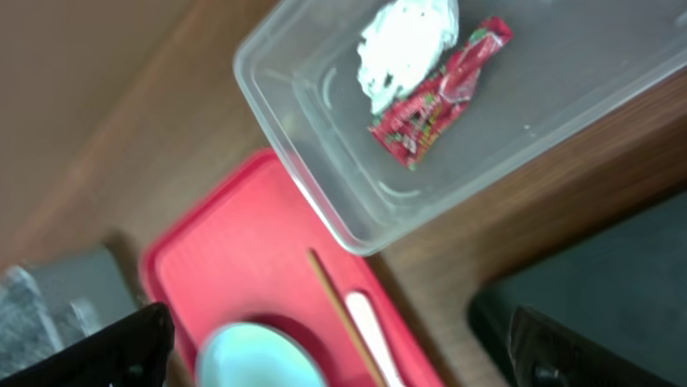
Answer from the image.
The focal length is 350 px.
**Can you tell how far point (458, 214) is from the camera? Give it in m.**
I'd say 0.320 meters.

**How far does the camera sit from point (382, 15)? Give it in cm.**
29.1 centimeters from the camera.

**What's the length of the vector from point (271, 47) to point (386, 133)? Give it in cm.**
About 12.1 centimeters.

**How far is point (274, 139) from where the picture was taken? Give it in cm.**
About 26.3 centimeters from the camera.

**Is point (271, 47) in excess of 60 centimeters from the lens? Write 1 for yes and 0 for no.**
0

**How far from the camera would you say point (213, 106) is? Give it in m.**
0.410 meters from the camera.

